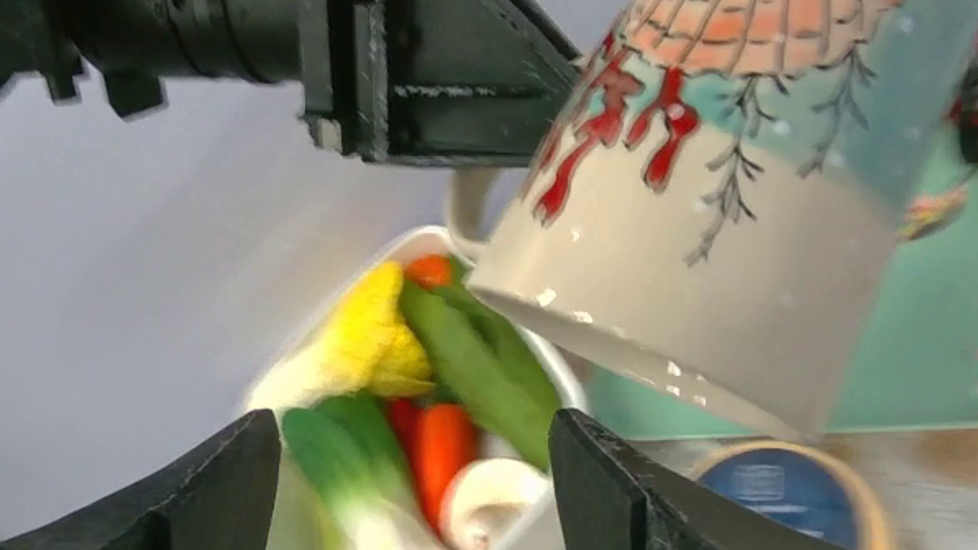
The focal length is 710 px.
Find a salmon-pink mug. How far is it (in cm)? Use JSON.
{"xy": [688, 252], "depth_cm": 12.6}
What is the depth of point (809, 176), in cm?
12.6
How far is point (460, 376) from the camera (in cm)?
54.0
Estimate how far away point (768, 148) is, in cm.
12.7
